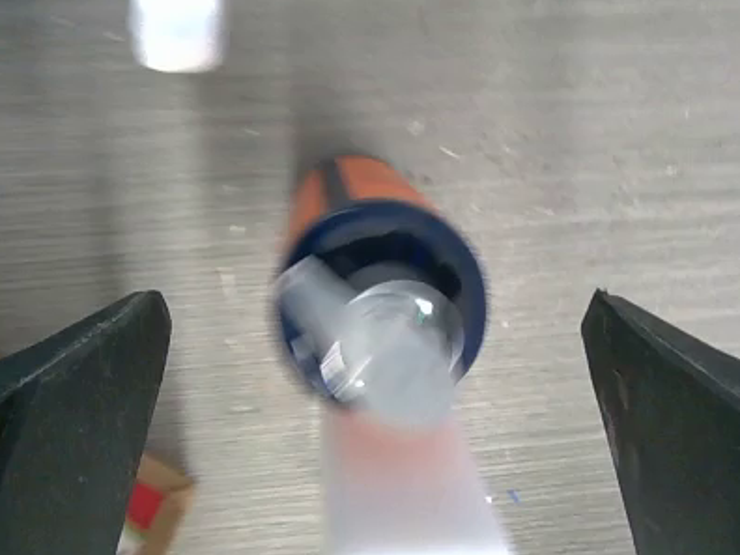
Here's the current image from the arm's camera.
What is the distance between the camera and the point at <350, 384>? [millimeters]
roughly 164 mm
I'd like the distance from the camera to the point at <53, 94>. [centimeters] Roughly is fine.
roughly 29 cm
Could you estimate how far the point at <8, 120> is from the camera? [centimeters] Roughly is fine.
roughly 30 cm
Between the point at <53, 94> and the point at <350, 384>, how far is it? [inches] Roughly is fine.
roughly 8 in
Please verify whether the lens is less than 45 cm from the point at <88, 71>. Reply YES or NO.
YES
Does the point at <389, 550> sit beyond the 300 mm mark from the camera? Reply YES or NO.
NO
